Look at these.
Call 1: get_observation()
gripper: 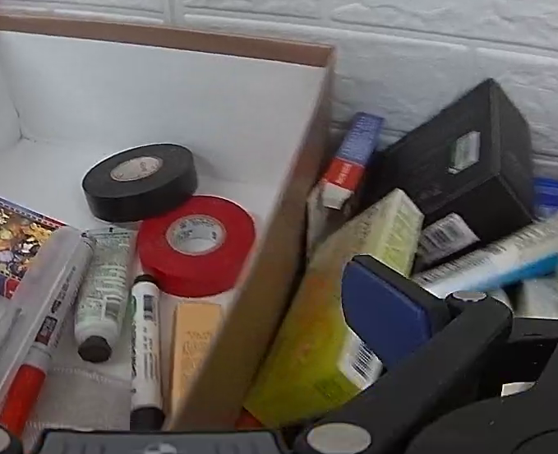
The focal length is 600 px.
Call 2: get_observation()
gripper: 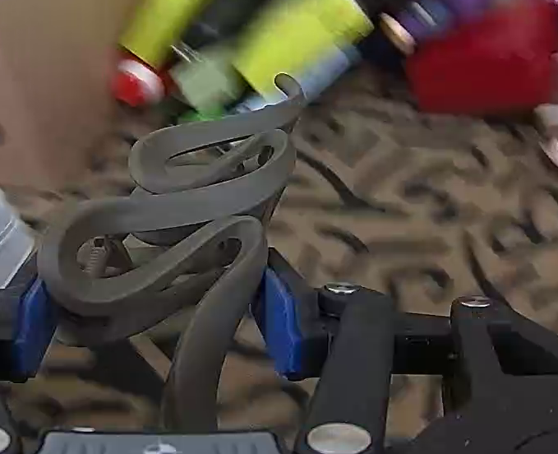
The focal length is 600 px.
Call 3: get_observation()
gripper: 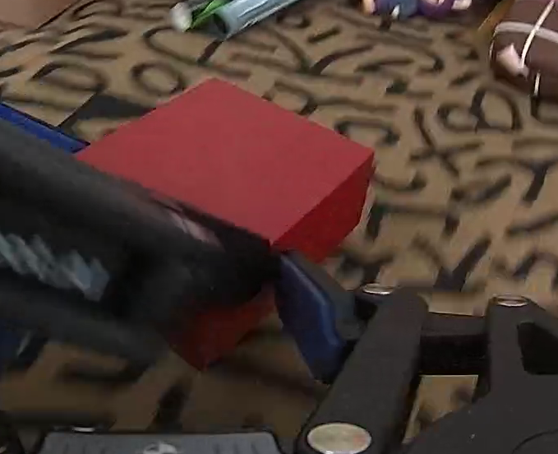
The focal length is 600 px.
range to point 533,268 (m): 0.21
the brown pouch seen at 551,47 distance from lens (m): 0.28
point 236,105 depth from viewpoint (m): 0.19
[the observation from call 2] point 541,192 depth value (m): 0.28
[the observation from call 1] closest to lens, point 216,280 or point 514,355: point 514,355
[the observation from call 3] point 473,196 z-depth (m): 0.24
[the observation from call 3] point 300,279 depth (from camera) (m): 0.12
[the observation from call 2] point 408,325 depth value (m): 0.10
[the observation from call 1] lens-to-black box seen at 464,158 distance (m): 0.33
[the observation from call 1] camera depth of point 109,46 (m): 0.39
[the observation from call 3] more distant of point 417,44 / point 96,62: point 417,44
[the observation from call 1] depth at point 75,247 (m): 0.34
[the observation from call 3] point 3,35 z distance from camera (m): 0.29
